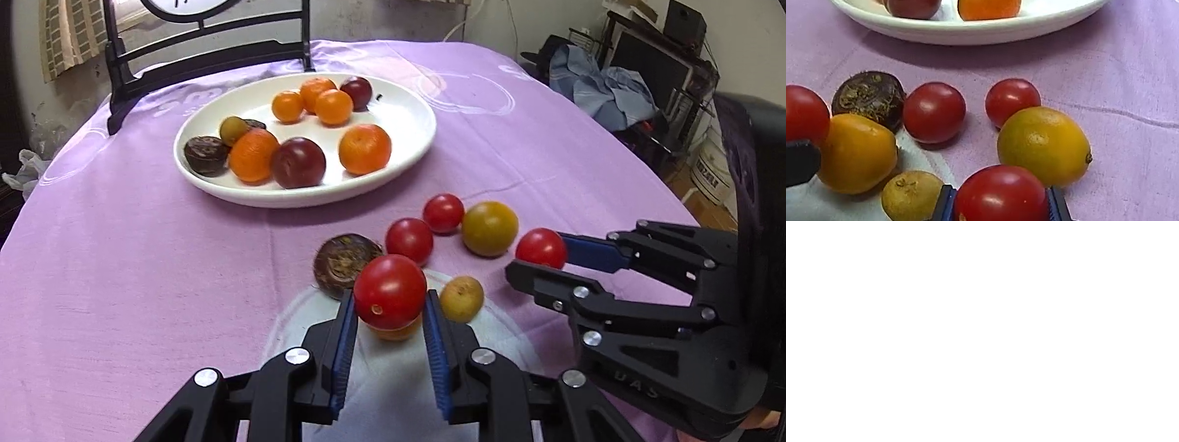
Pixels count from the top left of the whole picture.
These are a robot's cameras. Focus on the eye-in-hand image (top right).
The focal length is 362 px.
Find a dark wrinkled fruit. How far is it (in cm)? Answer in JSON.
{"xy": [868, 96], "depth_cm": 18.0}
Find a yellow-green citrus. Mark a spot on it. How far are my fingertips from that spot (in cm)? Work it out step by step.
Where the fingertips would meet: pixel (1004, 204), depth ~ 12.9 cm
Yellow-green citrus: pixel (1044, 144), depth ~ 14.9 cm
Ahead = object depth - fingertip depth = 14.9 - 12.9 = 2.0 cm
Right of the fingertips ~ 1.7 cm
Down from the fingertips ~ -2.0 cm
Distance = sqrt(ahead**2 + right**2 + down**2) = sqrt(2.0**2 + 1.7**2 + (-2.0)**2) = 3.3 cm
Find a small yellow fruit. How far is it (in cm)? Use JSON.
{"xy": [911, 197], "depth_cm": 13.9}
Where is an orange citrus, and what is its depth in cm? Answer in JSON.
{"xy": [857, 152], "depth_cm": 14.8}
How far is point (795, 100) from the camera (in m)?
0.118
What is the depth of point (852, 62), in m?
0.227
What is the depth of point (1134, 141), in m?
0.185
